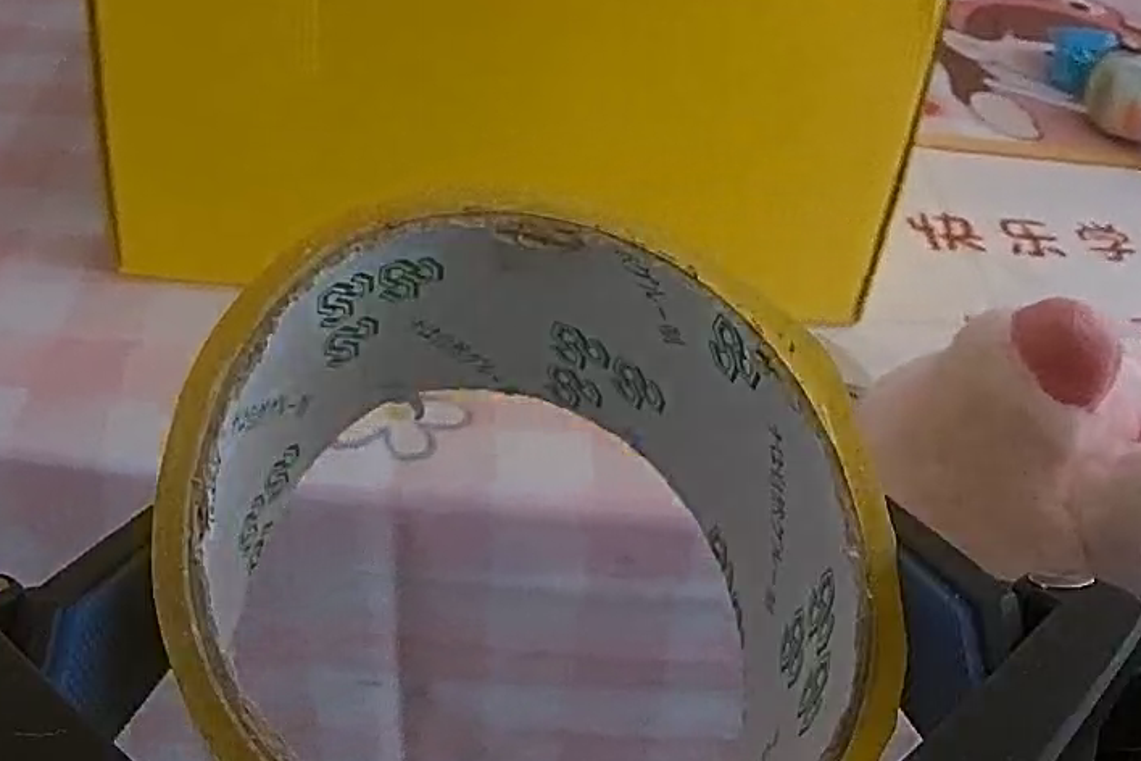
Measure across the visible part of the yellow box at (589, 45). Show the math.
True span ≈ 23.0 cm
Opposite edges: (90, 13), (928, 67)
Apparent span = √((928 − 90)² + (67 − 13)²) = 840 px
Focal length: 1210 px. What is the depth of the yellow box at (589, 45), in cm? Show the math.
Depth = focal length × true span / apparent span = 1210 × 23.0 / 840 = 33.1 cm
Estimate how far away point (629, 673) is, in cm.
32.7
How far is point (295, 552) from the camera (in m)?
0.303
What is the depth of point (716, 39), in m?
0.314
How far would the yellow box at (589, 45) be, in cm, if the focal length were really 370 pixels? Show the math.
Depth = focal length × true span / apparent span = 370 × 23.0 / 840 = 10.1 cm
